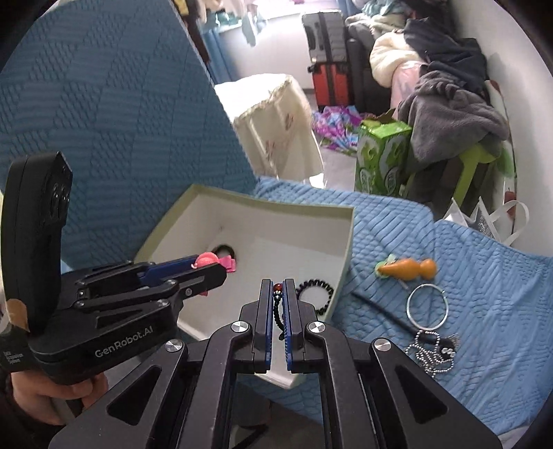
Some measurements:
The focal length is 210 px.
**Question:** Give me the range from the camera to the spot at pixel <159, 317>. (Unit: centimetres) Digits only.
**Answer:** 8.7

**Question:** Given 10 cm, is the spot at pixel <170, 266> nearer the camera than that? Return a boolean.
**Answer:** false

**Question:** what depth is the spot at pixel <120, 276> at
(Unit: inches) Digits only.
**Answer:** 5.2

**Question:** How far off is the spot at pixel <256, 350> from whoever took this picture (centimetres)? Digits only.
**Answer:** 7.0

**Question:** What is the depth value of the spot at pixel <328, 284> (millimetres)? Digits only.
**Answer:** 269

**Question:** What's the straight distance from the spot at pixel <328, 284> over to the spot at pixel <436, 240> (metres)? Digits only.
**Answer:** 0.187

